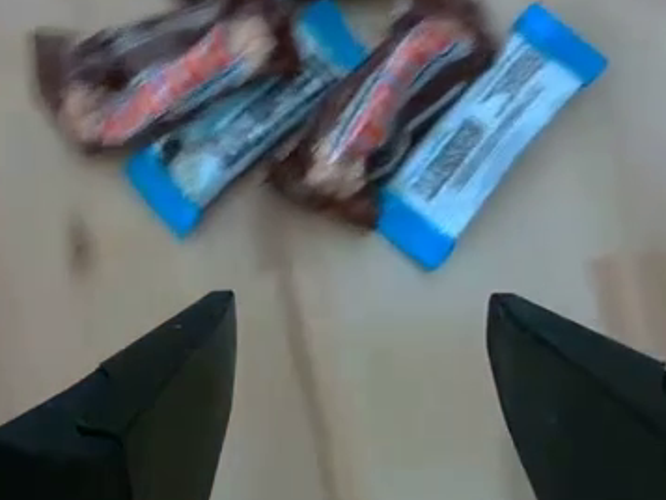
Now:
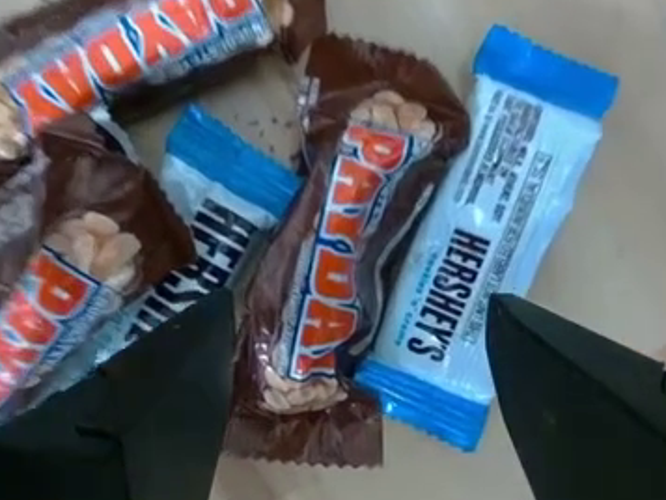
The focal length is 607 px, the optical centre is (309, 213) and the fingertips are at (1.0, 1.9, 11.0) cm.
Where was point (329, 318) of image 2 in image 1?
[369, 126]
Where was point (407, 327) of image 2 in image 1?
[414, 175]
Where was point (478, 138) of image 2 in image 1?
[500, 65]
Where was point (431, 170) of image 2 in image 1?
[463, 73]
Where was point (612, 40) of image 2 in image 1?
[613, 39]
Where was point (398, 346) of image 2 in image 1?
[404, 185]
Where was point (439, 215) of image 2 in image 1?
[460, 107]
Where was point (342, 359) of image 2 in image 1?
[369, 163]
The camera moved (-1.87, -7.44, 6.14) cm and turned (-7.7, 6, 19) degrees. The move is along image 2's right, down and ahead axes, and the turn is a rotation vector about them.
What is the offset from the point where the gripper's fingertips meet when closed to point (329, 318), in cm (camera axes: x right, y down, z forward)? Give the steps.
In image 1: (369, 126)
Lens distortion: small
Corrected for the turn = (369, 126) rotated by (7.7, -6, -19) degrees = (261, 38)
Shift in y = 38 - 318 = -280 px
Pixels from centre = 38 - 213 = -175 px
Depth = (focal length * move down - pixels from centre * move ahead) / shift = (607 * (-7.44) - (-175) * 6.14) / (-280) = (-4516.08 - (-1074.5)) / (-280) = -3441.58 / (-280) = 12.3 cm
Right of the camera = (x - centre x) * depth / focal length = (329 - 309) * 12.3 / 607 = 0.4 cm
Down from the camera = (y - centre y) * depth / focal length = (318 - 213) * 12.3 / 607 = 2.1 cm
From the fingertips = (right, down, depth) - fingertips = (0.4, 2.1, 12.3) - (1.0, 1.9, 11.0) = (-0.6, 0.2, 1.3) cm
Between the fingers? maybe
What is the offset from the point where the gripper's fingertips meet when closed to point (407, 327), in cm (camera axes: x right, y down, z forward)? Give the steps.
In image 1: (414, 175)
Lens distortion: small
Corrected for the turn = (414, 175) rotated by (7.7, -6, -19) degrees = (320, 72)
Shift in y = 72 - 327 = -255 px
Pixels from centre = 72 - 213 = -141 px
Depth = (focal length * move down - pixels from centre * move ahead) / shift = (607 * (-7.44) - (-141) * 6.14) / (-255) = (-4516.08 - (-865.74)) / (-255) = -3650.34 / (-255) = 14.3 cm
Right of the camera = (x - centre x) * depth / focal length = (407 - 309) * 14.3 / 607 = 2.3 cm
Down from the camera = (y - centre y) * depth / focal length = (327 - 213) * 14.3 / 607 = 2.7 cm
From the fingertips = (right, down, depth) - fingertips = (2.3, 2.7, 14.3) - (1.0, 1.9, 11.0) = (1.3, 0.8, 3.3) cm
Between the fingers? no
